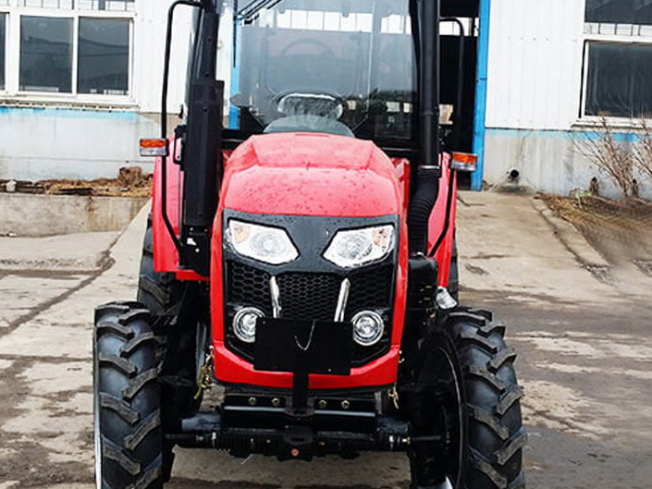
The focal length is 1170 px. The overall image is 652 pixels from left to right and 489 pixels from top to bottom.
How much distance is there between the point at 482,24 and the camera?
14553mm

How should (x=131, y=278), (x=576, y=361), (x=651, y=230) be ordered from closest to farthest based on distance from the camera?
1. (x=576, y=361)
2. (x=131, y=278)
3. (x=651, y=230)

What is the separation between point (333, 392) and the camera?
429 centimetres

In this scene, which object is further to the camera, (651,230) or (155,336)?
(651,230)

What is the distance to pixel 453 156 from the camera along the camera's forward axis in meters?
5.54

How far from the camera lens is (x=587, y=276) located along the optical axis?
1157 centimetres

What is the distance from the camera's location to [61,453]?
5.60 m

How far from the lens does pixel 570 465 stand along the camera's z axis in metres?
5.71

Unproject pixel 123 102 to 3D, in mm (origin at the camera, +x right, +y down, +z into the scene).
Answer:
(-2540, -1786, 14561)

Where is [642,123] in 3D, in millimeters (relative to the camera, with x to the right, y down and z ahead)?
(3988, -1528, 14769)

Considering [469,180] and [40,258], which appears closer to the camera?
[40,258]

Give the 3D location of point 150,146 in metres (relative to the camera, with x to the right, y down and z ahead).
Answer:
(-0.90, -0.50, 5.98)

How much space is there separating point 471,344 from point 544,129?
10696mm

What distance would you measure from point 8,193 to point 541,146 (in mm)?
6603

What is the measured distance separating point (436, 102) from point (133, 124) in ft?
33.0

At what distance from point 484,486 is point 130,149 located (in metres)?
11.0

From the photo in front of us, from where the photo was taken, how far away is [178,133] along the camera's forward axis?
538cm

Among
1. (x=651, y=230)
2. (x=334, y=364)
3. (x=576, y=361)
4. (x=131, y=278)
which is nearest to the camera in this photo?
(x=334, y=364)

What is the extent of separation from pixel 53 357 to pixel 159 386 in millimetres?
3458

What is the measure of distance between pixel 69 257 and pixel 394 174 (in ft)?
24.8

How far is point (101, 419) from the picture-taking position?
4202 millimetres

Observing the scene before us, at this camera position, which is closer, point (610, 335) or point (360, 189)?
point (360, 189)

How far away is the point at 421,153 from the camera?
499cm
